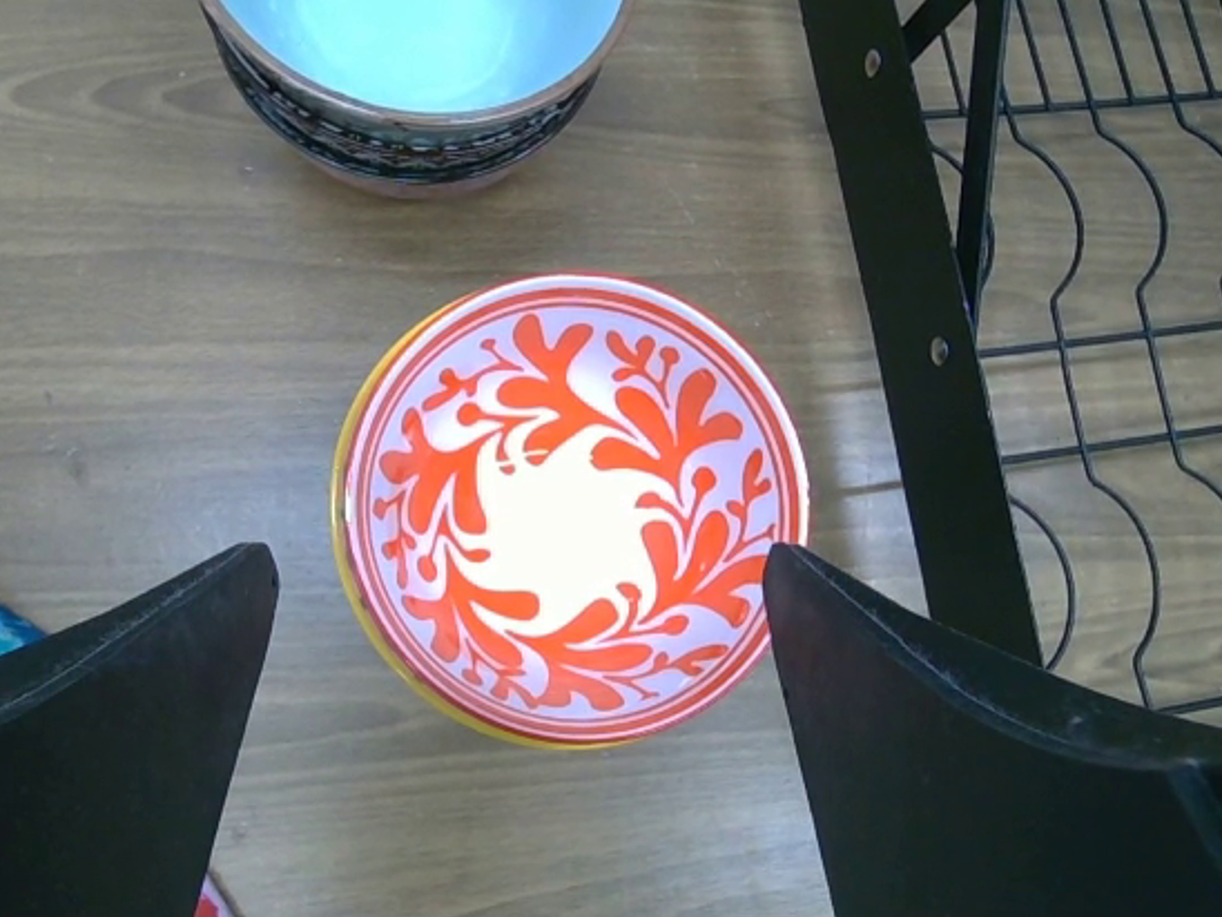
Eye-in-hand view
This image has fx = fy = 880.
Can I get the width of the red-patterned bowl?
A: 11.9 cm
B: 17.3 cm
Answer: A: 11.9 cm
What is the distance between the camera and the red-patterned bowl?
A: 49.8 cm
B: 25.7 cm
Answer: B: 25.7 cm
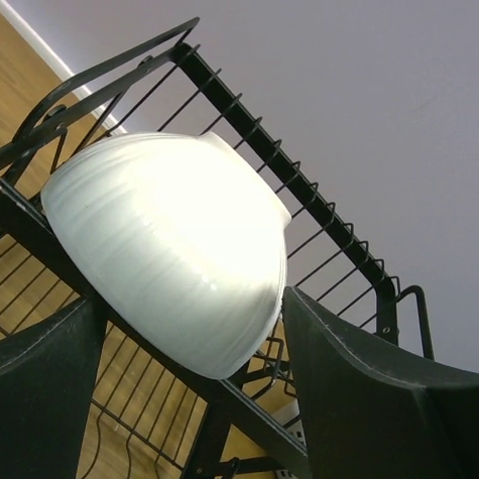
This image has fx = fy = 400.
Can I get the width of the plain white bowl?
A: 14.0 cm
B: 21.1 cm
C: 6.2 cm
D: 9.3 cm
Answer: D: 9.3 cm
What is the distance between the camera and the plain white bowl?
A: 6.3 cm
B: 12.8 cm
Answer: B: 12.8 cm
